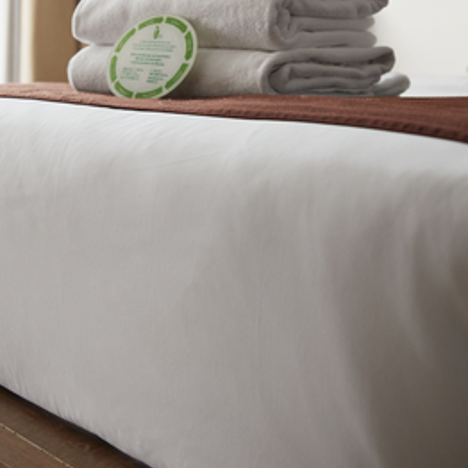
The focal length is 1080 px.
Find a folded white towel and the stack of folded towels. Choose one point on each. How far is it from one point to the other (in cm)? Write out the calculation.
Folded white towel: pixel (265, 72), depth ≈ 123.0 cm
Stack of folded towels: pixel (250, 33), depth ≈ 125.7 cm
Difference across the image ≈ 4.9 cm
Depth difference = 125.7 − 123.0 = 2.7 cm
Distance = √(difference across the image² + depth difference²) = √(4.9² + 2.7²) = 5.6 cm
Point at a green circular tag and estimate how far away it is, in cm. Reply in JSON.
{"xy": [152, 58], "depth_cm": 131.7}
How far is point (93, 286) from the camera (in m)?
1.030
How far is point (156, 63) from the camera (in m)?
1.310
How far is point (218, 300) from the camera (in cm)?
92.0
